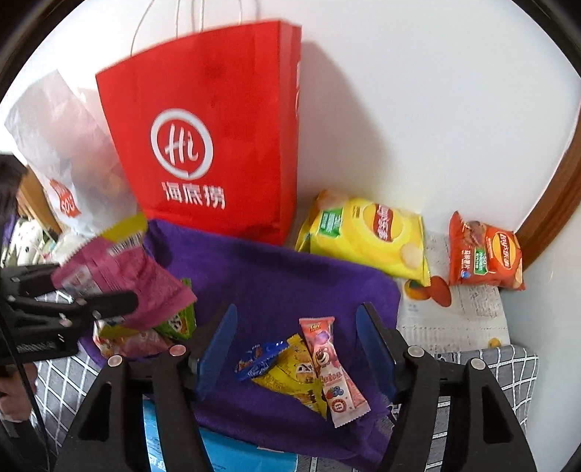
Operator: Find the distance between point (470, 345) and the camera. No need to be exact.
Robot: 205 mm
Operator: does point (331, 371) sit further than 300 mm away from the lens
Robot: no
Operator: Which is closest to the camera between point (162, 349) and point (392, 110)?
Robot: point (162, 349)
